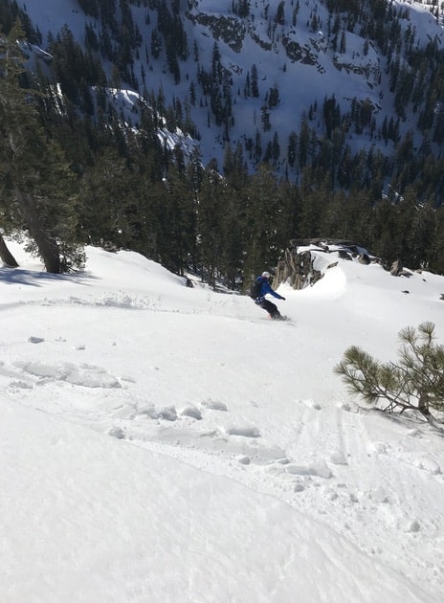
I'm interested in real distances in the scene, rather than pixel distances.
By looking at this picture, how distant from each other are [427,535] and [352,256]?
914 inches

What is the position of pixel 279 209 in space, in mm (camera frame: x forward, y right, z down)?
(57438, 9878, -15755)

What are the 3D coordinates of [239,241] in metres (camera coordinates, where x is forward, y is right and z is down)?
(52.78, 2.78, -9.38)

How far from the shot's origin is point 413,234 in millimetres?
50844

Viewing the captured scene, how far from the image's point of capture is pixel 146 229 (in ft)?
160

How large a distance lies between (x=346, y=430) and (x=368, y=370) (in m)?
1.29

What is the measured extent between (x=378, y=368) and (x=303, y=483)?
305 cm

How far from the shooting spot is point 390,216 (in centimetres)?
5175

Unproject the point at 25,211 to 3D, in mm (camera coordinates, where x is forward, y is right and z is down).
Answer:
(14727, -8602, -3956)

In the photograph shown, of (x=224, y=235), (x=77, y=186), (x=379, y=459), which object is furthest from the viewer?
(x=224, y=235)

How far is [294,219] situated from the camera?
5862cm

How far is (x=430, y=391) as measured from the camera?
16.9 feet

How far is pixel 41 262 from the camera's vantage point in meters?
19.5

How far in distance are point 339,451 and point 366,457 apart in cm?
32

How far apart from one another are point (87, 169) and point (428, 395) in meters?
57.9

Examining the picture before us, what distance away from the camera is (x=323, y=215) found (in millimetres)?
56688

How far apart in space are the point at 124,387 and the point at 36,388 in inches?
44.2

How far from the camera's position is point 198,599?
6.59ft

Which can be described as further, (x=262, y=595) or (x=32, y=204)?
(x=32, y=204)

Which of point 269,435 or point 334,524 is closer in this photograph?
point 334,524

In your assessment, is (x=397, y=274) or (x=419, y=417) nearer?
(x=419, y=417)

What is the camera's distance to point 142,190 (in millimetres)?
50750

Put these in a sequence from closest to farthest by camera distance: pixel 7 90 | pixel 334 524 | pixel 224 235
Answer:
pixel 334 524
pixel 7 90
pixel 224 235
